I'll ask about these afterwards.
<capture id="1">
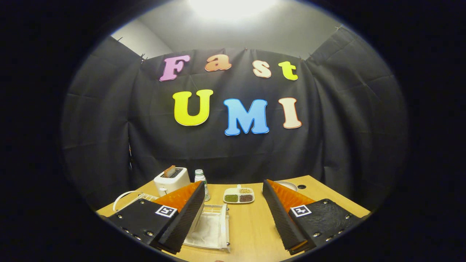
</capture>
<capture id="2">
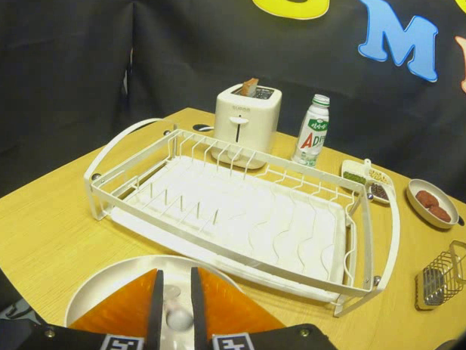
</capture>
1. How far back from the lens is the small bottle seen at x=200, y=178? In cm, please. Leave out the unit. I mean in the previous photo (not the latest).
47.4
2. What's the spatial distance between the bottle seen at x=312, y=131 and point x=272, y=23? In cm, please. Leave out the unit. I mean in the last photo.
53.9
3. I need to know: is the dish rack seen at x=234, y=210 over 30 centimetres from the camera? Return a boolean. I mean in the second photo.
True
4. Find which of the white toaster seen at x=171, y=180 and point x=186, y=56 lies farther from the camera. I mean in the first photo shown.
point x=186, y=56
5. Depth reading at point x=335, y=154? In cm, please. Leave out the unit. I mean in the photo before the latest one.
76.8
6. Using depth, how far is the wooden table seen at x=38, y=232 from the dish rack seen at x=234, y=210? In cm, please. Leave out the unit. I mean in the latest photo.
33.4
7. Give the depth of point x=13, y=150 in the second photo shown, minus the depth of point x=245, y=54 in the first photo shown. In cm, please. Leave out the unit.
-37.6
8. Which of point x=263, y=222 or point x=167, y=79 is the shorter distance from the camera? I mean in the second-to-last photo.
point x=263, y=222
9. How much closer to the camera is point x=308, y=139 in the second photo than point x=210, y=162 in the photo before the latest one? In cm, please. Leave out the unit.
32.4
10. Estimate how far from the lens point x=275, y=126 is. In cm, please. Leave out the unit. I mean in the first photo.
92.6
